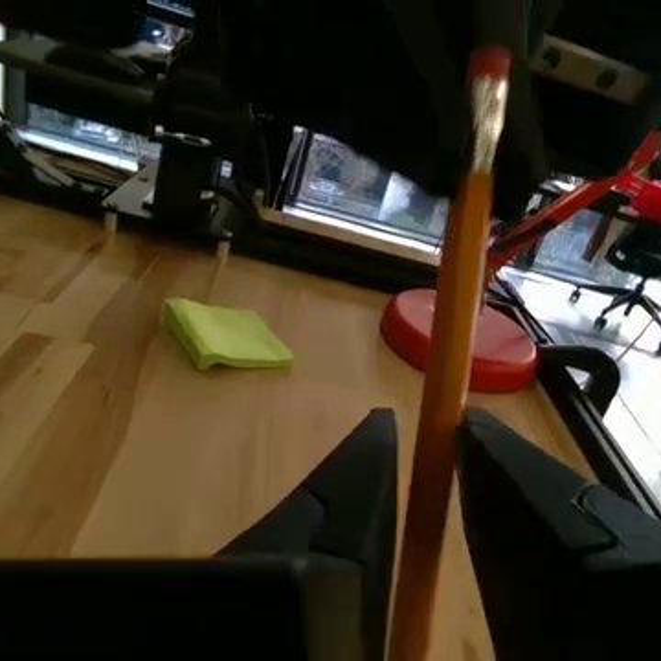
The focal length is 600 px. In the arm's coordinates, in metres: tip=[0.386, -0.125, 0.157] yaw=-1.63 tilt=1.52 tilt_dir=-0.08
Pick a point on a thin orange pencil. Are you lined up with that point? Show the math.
Thin orange pencil: at (445, 375)
Going straight down, the gripper lands at: (437, 433)
Gap right in the image ≈ -0.003 m
Gap up in the image ≈ -0.001 m
Image right, in the arm's axes = (cos(yaw), sin(yaw)) = (cos(-1.63), sin(-1.63)) = (-0.059, -0.998)
Image up, in the arm's axes = (-sin(yaw), cos(yaw)) = (0.998, -0.059)
Move = gap right * image right + gap up * image up = -0.003 * (-0.059, -0.998) + (-0.001) * (0.998, -0.059) = (-0.001, 0.003) m
Goal = tip + move = (0.386, -0.125) + (-0.001, 0.003) = (0.385, -0.122) m
Length of the move = sqrt((-0.001)^2 + 0.003^2) = 0.003 m
Lined up (within 0.02 m)? 0.003 < 0.02, so yes
